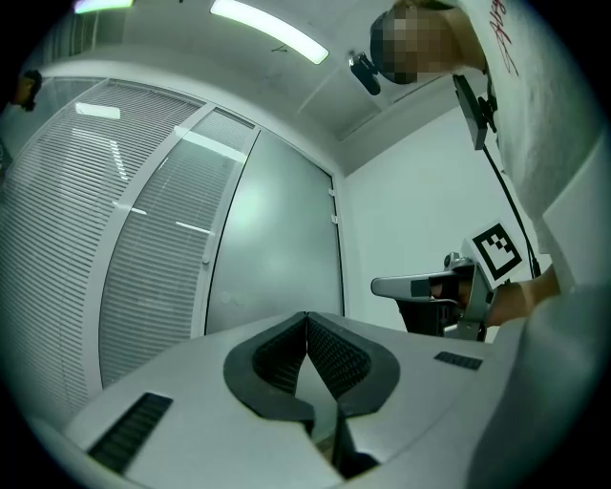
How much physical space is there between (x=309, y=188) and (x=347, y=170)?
3.513 ft

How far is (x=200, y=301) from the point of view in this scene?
0.48 meters

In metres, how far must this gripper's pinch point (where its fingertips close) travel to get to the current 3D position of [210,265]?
0.60

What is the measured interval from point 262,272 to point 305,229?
443mm

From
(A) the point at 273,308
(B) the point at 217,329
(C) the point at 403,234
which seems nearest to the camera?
(B) the point at 217,329

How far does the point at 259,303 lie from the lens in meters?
0.65

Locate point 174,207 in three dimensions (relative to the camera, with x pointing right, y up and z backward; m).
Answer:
(-0.593, 0.160, -0.512)

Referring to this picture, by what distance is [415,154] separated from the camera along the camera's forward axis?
3.369 ft

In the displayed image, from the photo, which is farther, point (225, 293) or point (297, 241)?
point (297, 241)

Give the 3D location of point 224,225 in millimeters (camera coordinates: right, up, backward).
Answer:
(-395, 84, -653)

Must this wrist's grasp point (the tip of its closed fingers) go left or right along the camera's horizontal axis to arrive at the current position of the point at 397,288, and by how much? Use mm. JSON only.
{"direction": "right", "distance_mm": 104}

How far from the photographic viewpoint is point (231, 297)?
1.889ft

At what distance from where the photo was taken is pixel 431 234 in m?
0.85

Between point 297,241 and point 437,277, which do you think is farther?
point 297,241

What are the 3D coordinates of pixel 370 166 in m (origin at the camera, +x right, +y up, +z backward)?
(0.738, 0.862, -1.436)

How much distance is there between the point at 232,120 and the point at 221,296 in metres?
1.25

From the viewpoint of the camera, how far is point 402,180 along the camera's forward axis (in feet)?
3.65

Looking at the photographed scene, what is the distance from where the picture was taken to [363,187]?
4.782 feet

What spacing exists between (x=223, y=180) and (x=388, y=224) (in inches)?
49.94

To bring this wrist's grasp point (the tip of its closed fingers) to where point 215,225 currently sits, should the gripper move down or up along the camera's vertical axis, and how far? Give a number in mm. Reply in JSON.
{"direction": "up", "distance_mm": 134}

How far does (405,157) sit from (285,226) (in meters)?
1.33

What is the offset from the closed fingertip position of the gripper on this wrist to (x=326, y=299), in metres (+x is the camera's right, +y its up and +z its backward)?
(0.137, -0.324, -0.813)

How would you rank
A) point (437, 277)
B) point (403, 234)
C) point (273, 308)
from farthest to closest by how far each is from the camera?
point (403, 234), point (273, 308), point (437, 277)

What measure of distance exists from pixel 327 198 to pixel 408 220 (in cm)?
72.4

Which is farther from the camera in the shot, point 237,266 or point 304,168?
point 304,168

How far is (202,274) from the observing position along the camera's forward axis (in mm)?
516

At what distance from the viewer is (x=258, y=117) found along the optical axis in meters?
1.04
